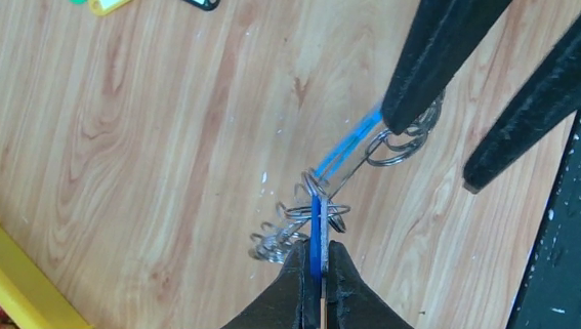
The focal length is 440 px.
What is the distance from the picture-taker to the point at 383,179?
13.29 inches

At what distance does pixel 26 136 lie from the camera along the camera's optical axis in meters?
0.404

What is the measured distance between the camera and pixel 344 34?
1.144 ft

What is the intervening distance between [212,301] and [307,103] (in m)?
0.179

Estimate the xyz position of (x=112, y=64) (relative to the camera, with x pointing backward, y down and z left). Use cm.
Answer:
(-38.9, -8.3, 14.8)

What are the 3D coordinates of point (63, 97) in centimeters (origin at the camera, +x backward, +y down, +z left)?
(-39.8, -5.6, 19.4)

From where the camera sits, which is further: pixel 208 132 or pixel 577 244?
pixel 208 132

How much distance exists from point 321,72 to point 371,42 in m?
0.044

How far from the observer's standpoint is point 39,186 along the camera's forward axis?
0.399 meters

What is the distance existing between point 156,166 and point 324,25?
178mm

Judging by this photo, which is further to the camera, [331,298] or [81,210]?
[81,210]

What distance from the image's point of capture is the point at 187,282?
36.7 centimetres

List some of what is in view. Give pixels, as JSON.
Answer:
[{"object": "thin blue tag", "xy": [317, 236]}]

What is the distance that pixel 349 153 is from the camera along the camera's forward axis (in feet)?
1.125

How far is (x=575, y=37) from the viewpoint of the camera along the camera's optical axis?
0.068 m

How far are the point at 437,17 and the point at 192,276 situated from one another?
1.074 ft

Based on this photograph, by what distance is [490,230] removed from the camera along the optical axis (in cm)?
32.0

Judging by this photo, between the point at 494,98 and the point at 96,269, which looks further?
the point at 96,269
